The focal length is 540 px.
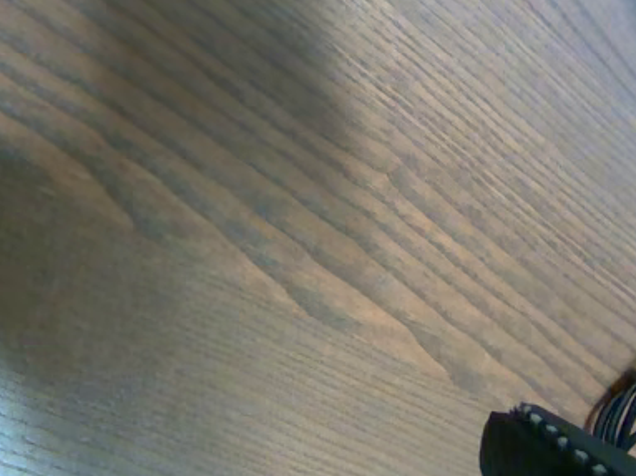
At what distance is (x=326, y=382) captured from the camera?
0.225m

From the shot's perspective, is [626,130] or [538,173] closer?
[538,173]

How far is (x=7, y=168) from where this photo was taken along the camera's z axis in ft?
0.539

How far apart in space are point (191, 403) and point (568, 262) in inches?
8.40

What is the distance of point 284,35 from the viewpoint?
0.220 meters

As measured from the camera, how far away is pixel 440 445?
0.256m

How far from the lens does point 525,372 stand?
285mm

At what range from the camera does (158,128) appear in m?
0.191

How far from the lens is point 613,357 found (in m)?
0.321

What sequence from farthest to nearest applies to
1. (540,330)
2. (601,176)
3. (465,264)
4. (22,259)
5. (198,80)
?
1. (601,176)
2. (540,330)
3. (465,264)
4. (198,80)
5. (22,259)

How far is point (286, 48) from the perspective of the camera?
22.0 cm

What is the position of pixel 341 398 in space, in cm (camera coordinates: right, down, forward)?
(0.9, 6.8, 22.8)

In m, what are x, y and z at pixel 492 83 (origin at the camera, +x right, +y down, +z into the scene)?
(0.084, -0.076, 0.278)

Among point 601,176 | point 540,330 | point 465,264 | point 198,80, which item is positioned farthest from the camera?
point 601,176

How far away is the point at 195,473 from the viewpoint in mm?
195

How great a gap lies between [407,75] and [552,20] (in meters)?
0.105

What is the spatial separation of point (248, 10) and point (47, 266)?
0.408 feet

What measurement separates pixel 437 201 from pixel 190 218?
119mm

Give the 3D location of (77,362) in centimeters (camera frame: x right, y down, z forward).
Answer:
(-8.2, 4.3, 17.4)

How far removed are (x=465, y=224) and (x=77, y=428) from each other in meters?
0.191

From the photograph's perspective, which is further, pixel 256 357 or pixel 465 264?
pixel 465 264

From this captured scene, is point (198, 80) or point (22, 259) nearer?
point (22, 259)

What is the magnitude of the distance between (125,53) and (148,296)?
0.286 ft
